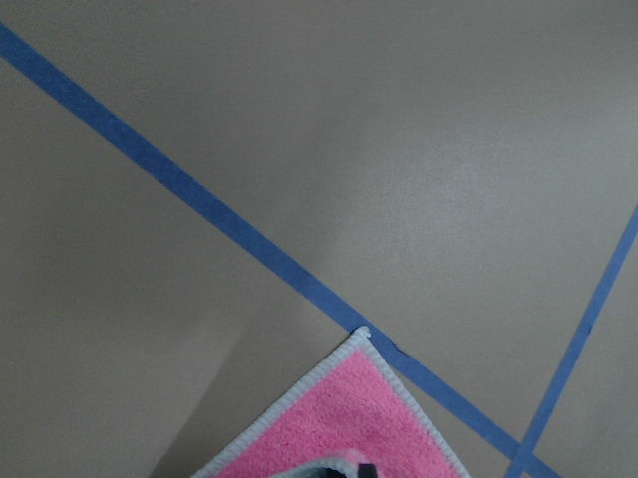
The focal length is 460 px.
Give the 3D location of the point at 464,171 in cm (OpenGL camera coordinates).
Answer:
(7.6, 3.7, -24.4)

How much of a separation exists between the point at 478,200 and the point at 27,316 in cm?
21.3

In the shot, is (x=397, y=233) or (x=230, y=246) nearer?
(x=230, y=246)

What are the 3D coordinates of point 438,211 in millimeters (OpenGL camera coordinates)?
(61, 15, -237)

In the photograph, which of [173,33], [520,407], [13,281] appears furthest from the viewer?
[520,407]

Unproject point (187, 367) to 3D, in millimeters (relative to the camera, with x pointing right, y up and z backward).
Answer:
(-54, -53, -191)

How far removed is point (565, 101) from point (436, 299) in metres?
0.15

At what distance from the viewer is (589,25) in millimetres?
281

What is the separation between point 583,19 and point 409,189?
0.546 feet

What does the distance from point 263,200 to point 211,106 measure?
0.05 metres

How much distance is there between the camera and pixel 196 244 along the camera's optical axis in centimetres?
19.5

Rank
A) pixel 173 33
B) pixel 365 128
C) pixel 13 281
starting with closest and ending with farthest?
1. pixel 13 281
2. pixel 173 33
3. pixel 365 128

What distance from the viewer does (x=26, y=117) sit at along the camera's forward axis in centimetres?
17.5

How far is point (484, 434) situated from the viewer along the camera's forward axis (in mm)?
240

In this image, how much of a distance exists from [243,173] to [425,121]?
0.10 m

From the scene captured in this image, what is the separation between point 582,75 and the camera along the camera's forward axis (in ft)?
0.91

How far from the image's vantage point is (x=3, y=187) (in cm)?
17.2

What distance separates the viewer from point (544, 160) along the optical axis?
0.26m

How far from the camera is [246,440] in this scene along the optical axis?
7.76 inches

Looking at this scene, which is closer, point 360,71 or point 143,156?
point 143,156

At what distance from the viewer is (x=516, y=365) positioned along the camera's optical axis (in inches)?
9.83

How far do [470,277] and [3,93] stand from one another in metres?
0.22

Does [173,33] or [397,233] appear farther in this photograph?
[397,233]
